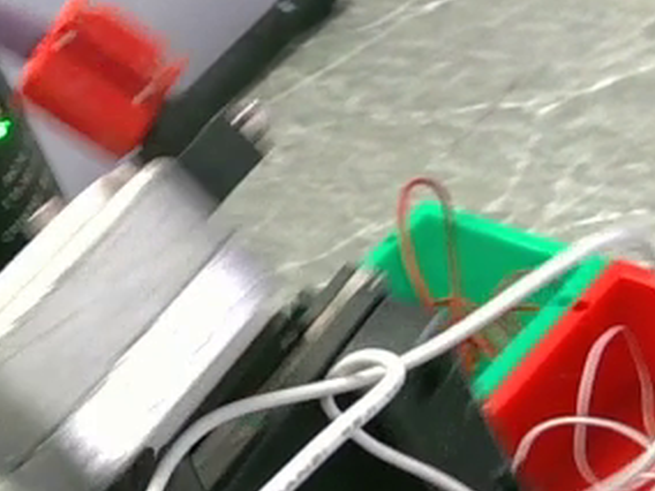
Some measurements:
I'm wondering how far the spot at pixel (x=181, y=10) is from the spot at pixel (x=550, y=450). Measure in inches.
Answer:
approximately 23.8 inches
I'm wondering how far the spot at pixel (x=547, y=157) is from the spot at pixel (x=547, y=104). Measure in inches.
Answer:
approximately 2.5 inches
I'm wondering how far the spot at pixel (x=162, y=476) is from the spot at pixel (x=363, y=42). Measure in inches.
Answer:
approximately 30.9 inches
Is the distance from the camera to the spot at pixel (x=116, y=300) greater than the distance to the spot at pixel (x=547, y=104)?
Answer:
nope
